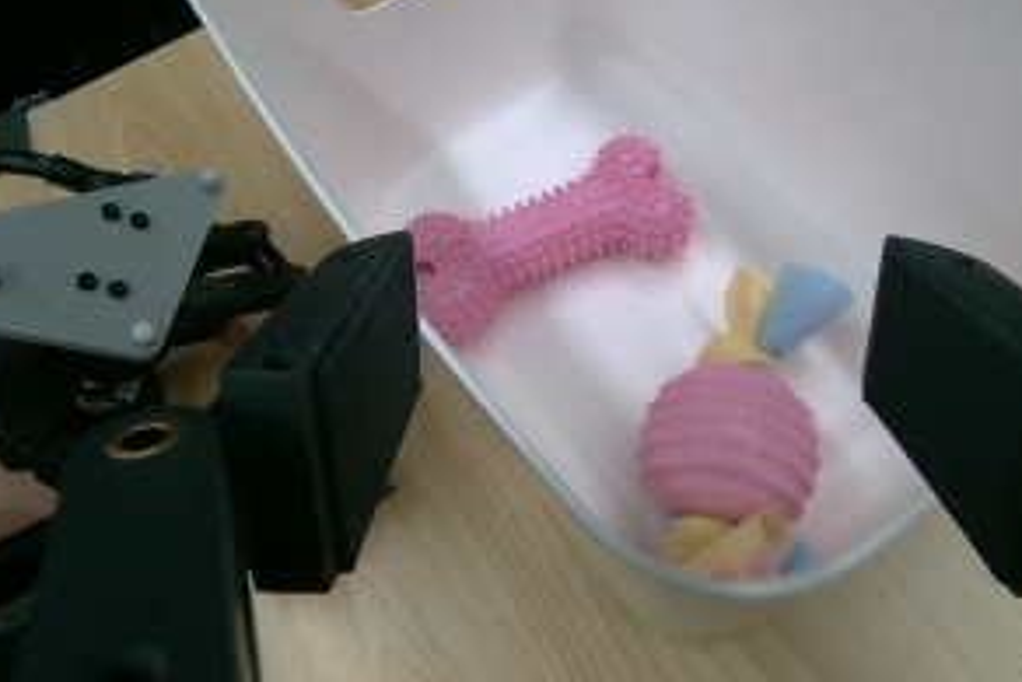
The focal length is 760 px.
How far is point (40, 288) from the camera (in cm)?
18.1
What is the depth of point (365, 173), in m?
0.334
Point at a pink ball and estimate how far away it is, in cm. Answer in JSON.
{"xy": [729, 445], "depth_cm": 22.3}
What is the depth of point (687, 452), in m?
0.227
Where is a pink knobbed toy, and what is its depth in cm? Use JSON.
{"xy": [617, 211], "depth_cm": 30.4}
